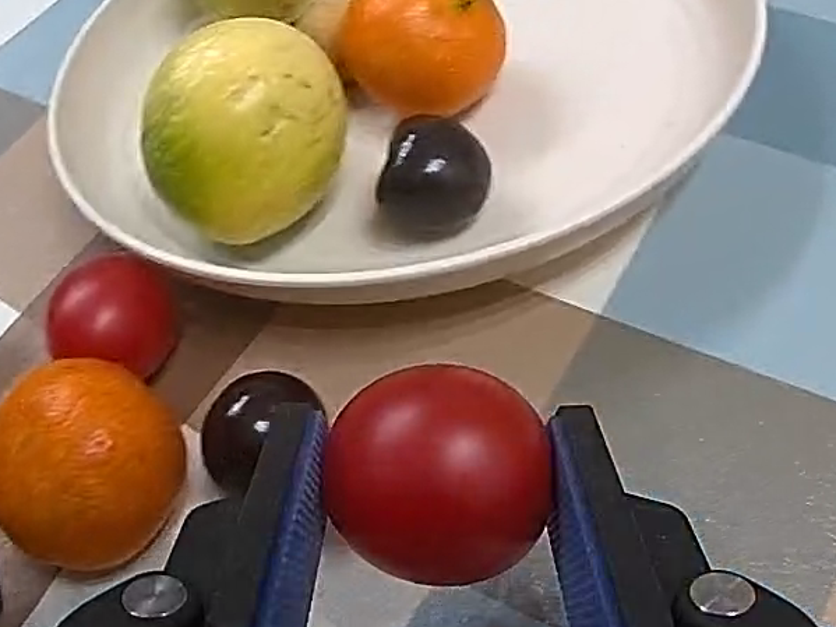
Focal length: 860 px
in the frame, does the yellow-green fruit at (240, 138) sit left or right of the red tomato at (434, 460)? left
Is the yellow-green fruit at (240, 138) over 8 cm across? nope
The red tomato at (434, 460) stays where it is. Does the yellow-green fruit at (240, 138) need to move up or down in the image to get there? down
When the red tomato at (434, 460) is moved over to the yellow-green fruit at (240, 138), does it end up farther from the camera or closer to it? farther
